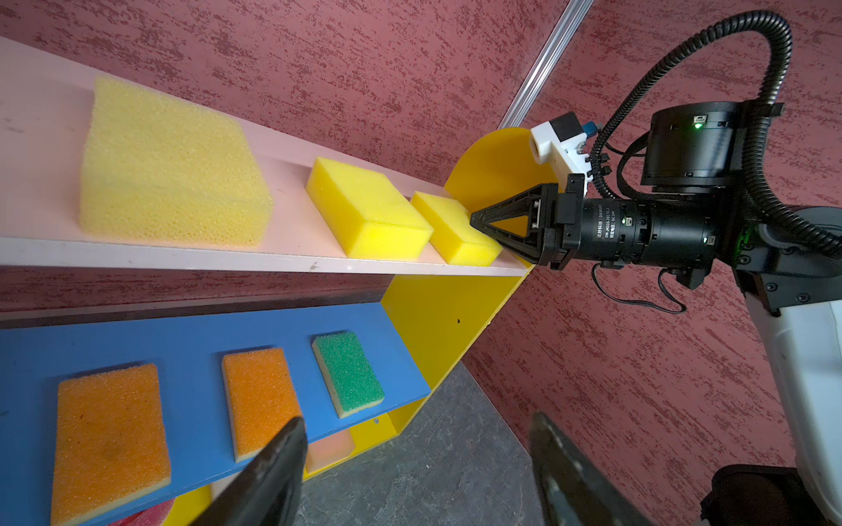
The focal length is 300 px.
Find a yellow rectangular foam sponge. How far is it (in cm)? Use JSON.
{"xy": [463, 245], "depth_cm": 27.5}
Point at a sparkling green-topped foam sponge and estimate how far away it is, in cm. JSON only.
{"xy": [352, 382], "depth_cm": 42.5}
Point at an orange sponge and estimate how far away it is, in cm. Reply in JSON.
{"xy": [255, 371], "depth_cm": 36.8}
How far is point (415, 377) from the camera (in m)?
0.517
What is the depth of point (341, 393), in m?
0.405
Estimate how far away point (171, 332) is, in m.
0.374
